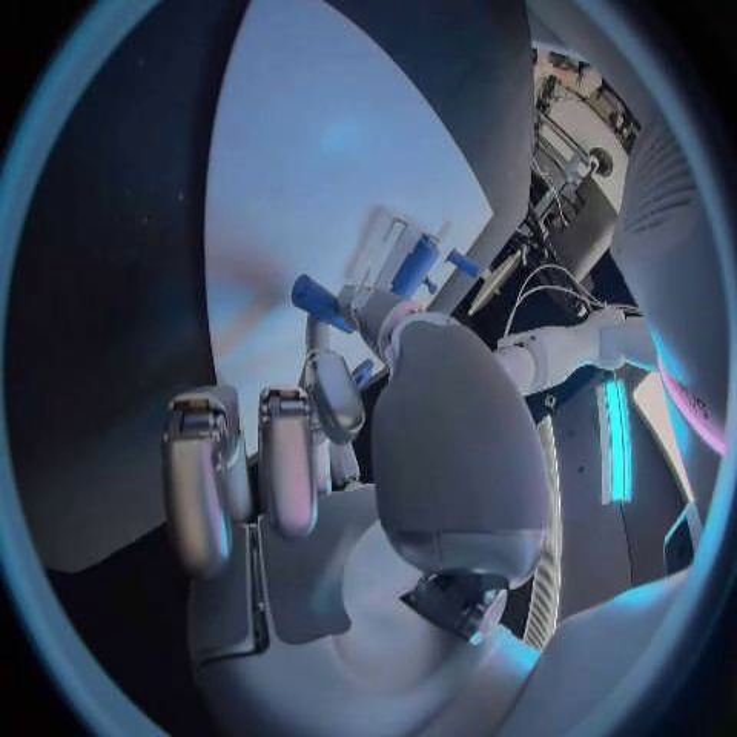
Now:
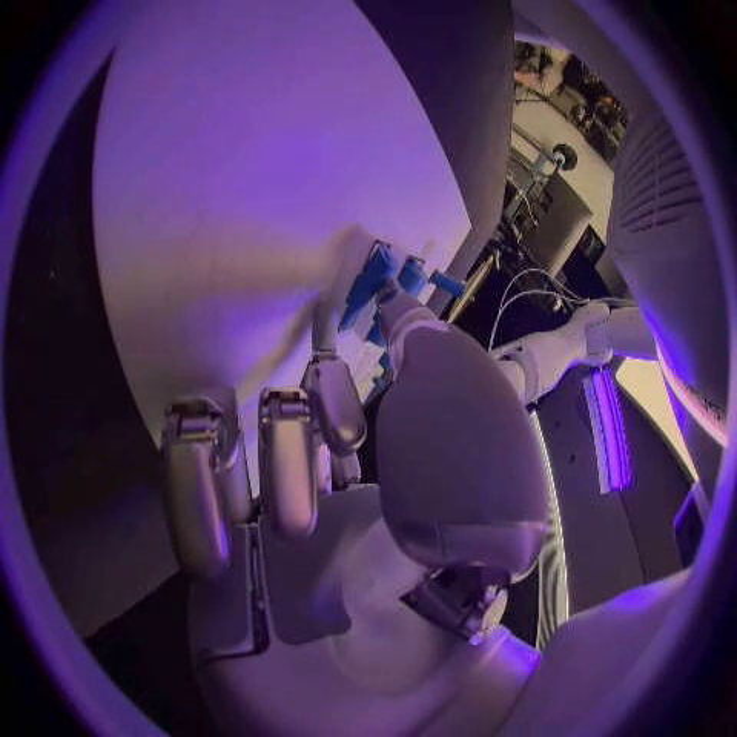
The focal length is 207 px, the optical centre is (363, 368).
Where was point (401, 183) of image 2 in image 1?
[420, 173]
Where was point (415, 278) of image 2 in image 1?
[428, 254]
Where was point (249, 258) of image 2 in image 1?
[301, 219]
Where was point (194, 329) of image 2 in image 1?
[255, 265]
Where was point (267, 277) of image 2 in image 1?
[312, 235]
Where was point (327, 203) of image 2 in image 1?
[359, 185]
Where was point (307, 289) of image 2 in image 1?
[340, 249]
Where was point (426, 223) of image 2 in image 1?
[443, 207]
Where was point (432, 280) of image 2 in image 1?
[450, 259]
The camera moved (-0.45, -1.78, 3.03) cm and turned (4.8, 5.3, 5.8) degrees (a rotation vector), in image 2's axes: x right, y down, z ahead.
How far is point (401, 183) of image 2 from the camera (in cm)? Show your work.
Match in image 1: (420, 173)
Lens distortion: too large to triangulate
Estimated depth ≈ 10.3 cm
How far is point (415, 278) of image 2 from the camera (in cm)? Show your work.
Match in image 1: (428, 254)
Lens distortion: too large to triangulate
Estimated depth ≈ 13.6 cm
